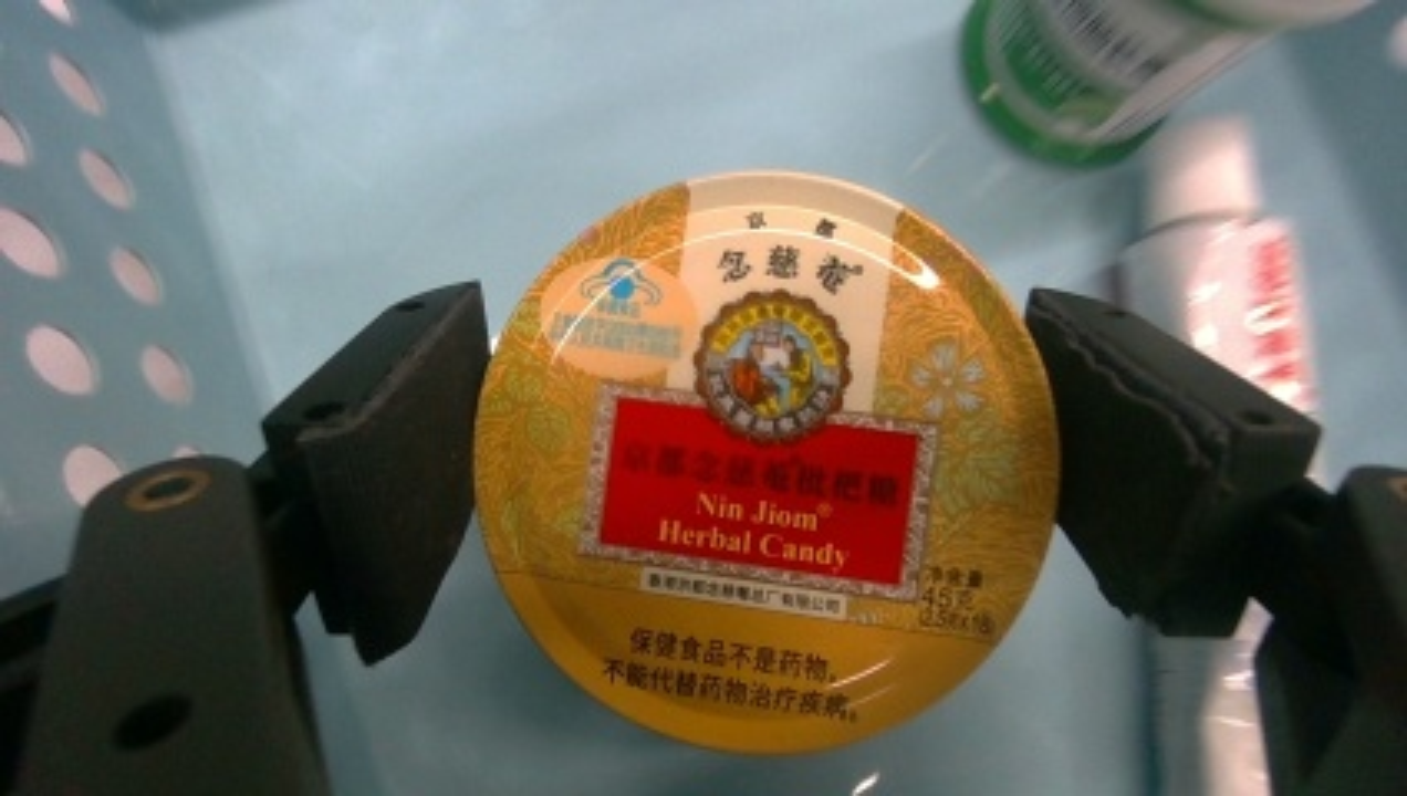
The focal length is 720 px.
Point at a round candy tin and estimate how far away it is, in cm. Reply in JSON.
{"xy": [768, 452], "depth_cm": 7.2}
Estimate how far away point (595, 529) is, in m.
0.073
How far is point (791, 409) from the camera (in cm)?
7.3
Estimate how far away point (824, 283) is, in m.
0.073
